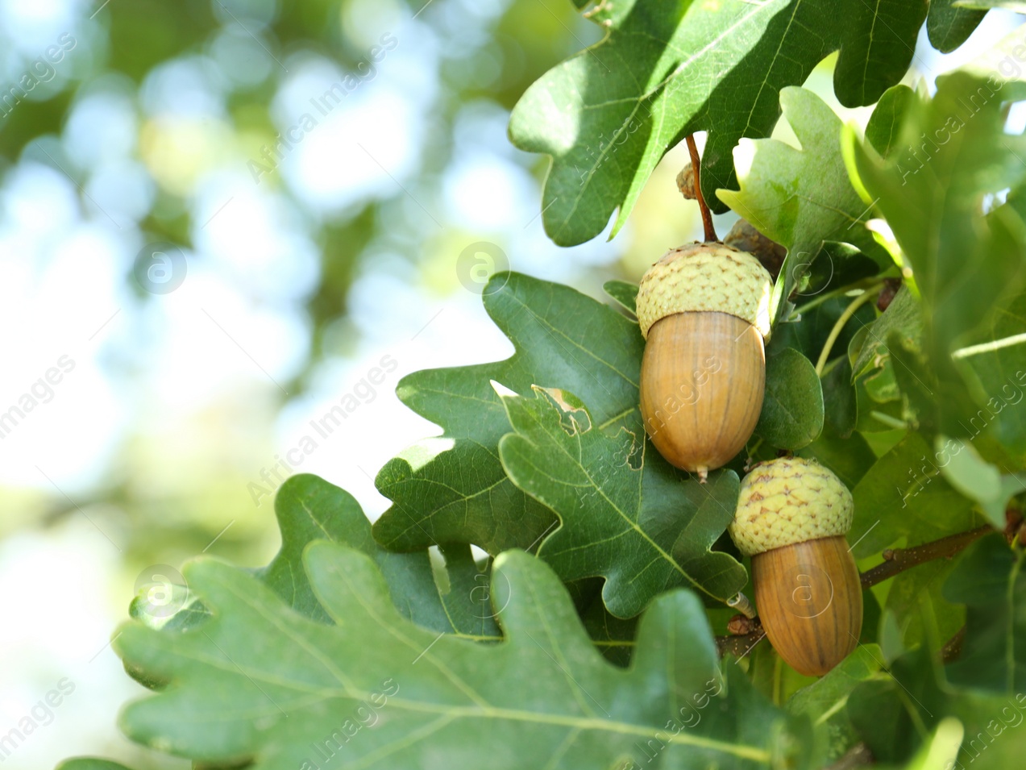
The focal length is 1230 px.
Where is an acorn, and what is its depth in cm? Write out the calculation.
Pixel: (703, 352)
Endpoints: (700, 479), (711, 241)
Size in pixels = sqrt((711 - 700)^2 + (479 - 241)^2) = 238 px
Real size: about 3.1 cm
Depth = focal length * real size / size in pixels = 1230 * 3.1 / 238 = 16.0 cm
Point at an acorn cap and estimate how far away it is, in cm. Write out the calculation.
Pixel: (706, 285)
Endpoints: (641, 286), (771, 285)
Size in pixels = sqrt((771 - 641)^2 + (286 - 285)^2) = 130 px
Real size: about 1.7 cm
Depth = focal length * real size / size in pixels = 1230 * 1.7 / 130 = 16.1 cm
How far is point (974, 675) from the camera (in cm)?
12.5
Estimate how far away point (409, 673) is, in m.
0.127
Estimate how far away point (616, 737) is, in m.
0.127
